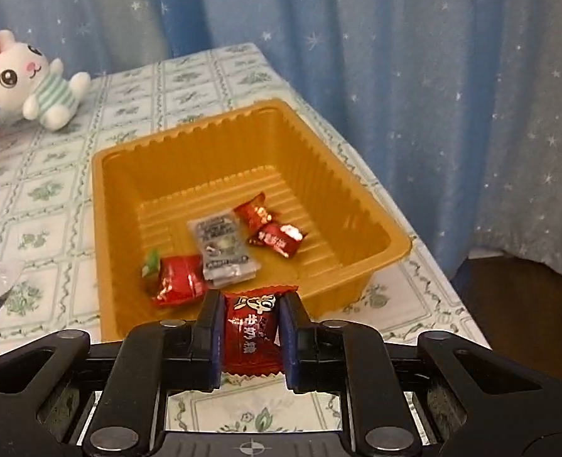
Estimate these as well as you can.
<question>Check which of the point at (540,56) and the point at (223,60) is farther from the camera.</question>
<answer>The farther one is the point at (540,56).</answer>
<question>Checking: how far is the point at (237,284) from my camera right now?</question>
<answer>Its depth is about 38.0cm.</answer>
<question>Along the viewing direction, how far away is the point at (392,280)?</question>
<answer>Estimated at 36.4cm.</answer>
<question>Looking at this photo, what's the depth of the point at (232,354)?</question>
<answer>Somewhere near 12.7cm.</answer>
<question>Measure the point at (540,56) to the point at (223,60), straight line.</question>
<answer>About 71.8cm.</answer>
